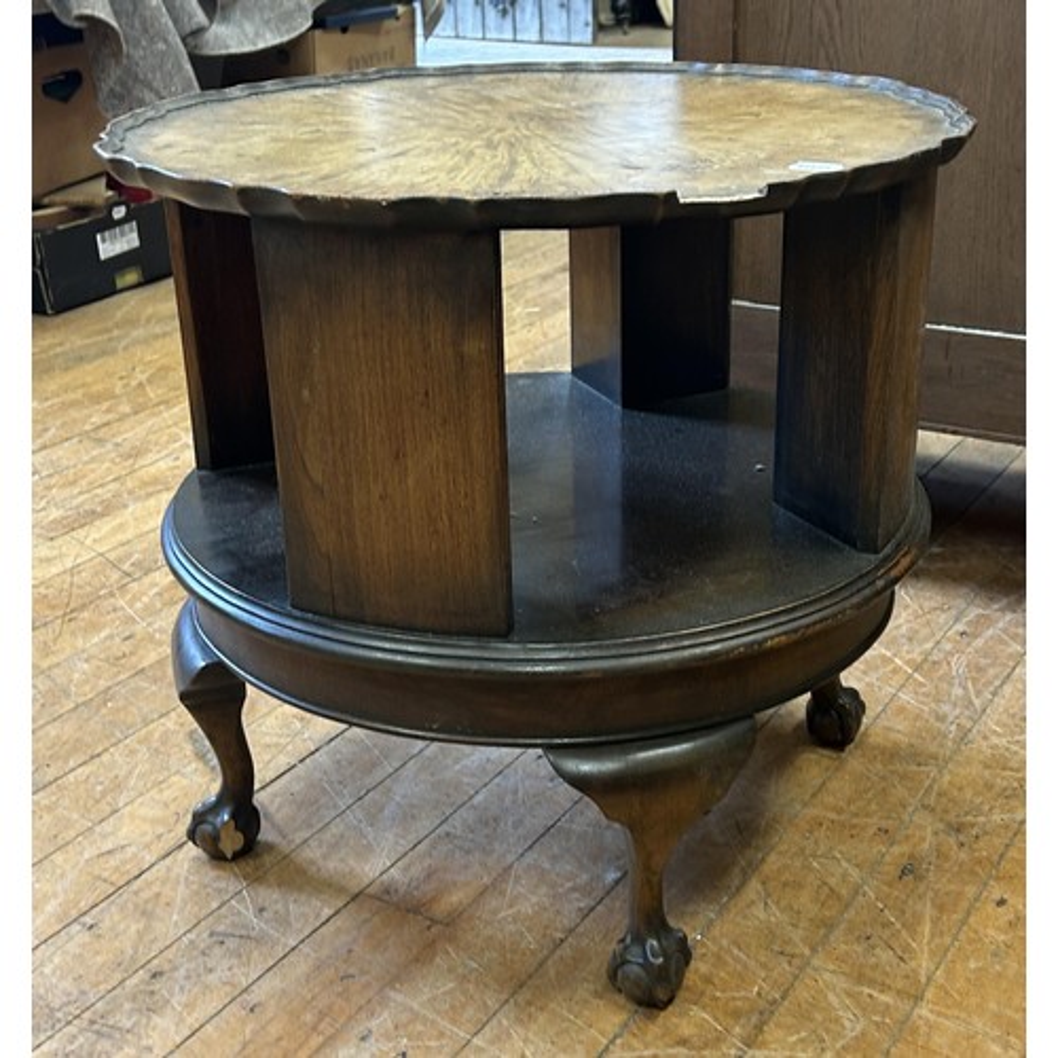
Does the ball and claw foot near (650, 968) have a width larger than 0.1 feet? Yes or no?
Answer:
Yes
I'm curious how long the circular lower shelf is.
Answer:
1.7 feet
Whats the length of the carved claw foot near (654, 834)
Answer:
0.6 feet
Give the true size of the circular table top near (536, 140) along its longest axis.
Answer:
2.0 feet
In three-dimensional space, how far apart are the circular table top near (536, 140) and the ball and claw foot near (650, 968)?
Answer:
2.0 feet
